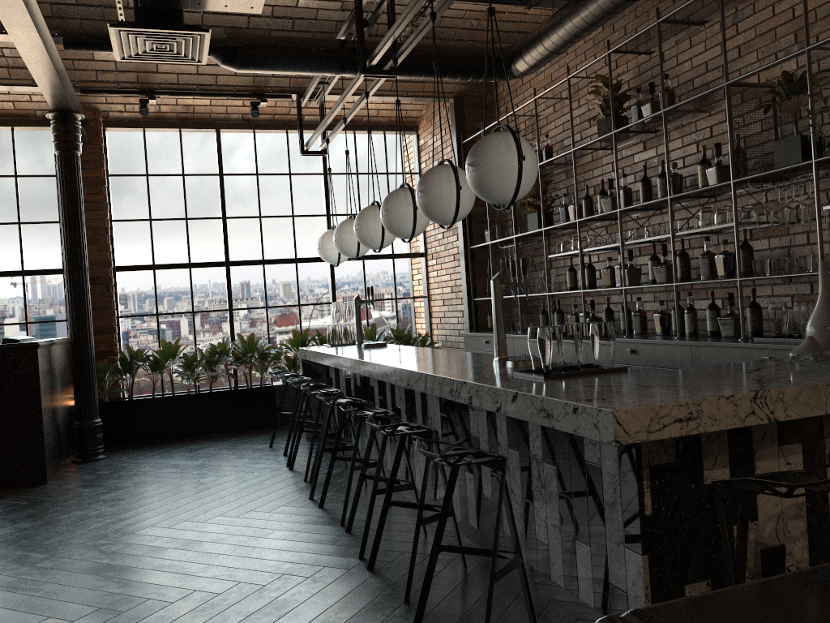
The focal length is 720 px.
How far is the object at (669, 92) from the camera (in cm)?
491.2
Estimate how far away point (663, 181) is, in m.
5.01
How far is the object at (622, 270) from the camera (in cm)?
554.1
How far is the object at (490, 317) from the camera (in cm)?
788.5
